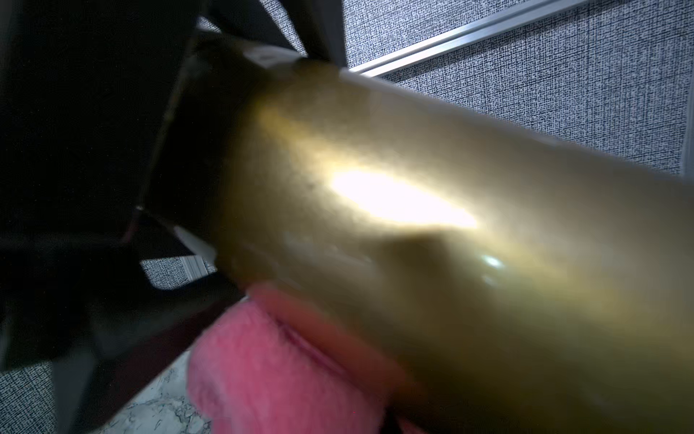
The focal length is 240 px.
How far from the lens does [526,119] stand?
0.453 metres

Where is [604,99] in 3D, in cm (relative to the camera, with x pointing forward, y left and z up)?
(40.9, -45.1, 17.5)

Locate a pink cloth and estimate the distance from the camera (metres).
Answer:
(270,367), 0.057 metres

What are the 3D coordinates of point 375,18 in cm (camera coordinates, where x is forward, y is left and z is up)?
(48.1, -7.5, 35.5)

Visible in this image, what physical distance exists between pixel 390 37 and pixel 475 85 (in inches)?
7.39

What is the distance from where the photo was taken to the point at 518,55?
429mm

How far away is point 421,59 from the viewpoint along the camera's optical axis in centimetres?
46.4

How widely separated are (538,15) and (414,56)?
0.636 ft

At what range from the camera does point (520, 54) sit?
1.403 feet

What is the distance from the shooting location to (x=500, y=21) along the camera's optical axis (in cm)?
41.7

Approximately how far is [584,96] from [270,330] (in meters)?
0.604

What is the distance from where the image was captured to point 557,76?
420 mm

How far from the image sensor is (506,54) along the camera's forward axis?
0.434 m

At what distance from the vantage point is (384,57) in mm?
488

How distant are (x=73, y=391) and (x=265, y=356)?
39mm
